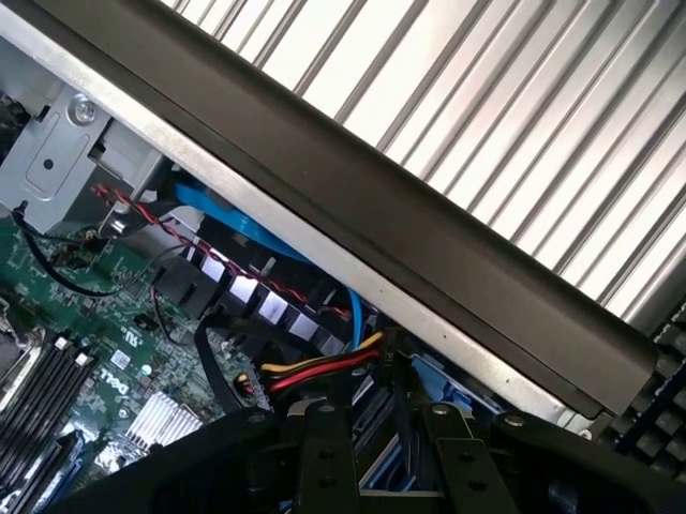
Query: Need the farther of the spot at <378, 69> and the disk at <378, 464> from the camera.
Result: the spot at <378, 69>
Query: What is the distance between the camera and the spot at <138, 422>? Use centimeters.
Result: 32.4 centimeters
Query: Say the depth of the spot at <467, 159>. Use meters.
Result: 0.325 meters
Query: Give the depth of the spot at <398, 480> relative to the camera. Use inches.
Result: 8.1 inches
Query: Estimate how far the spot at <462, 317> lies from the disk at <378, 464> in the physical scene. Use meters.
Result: 0.078 meters
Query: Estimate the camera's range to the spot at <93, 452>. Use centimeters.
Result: 33.6 centimeters
